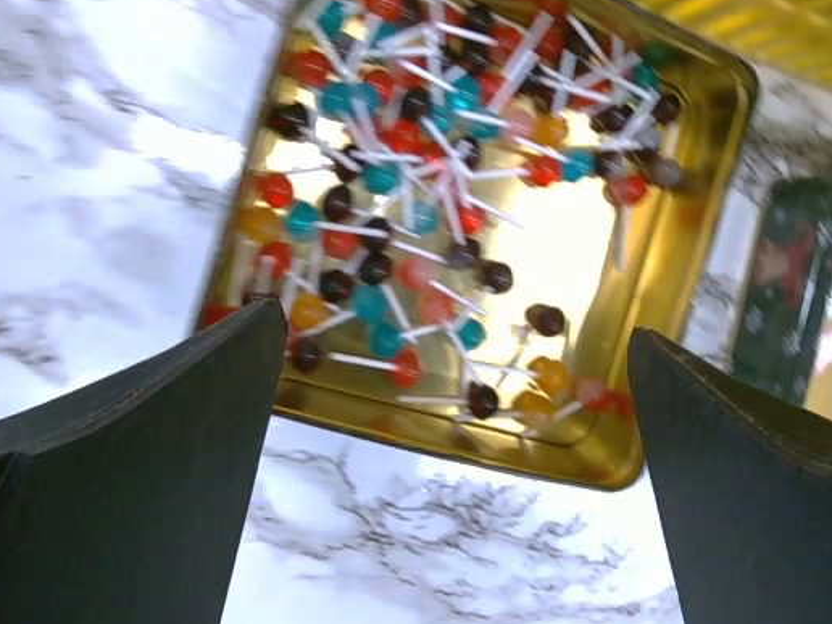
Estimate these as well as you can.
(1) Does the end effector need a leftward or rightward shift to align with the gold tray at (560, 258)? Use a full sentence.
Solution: To grasp the gold tray at (560, 258), the jaws have to slide right.
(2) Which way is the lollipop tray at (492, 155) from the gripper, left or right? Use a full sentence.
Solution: The lollipop tray at (492, 155) is positioned to the gripper's right.
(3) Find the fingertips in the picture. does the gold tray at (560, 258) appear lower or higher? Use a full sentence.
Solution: In the picture, the gold tray at (560, 258) appears higher than the fingertips.
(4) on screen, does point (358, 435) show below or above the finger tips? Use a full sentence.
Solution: In the picture, point (358, 435) is below the finger tips.
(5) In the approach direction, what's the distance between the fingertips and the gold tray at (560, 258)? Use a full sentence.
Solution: The gold tray at (560, 258) lies ahead of the gripper tips, along the gripper axis, by 10.0 cm.
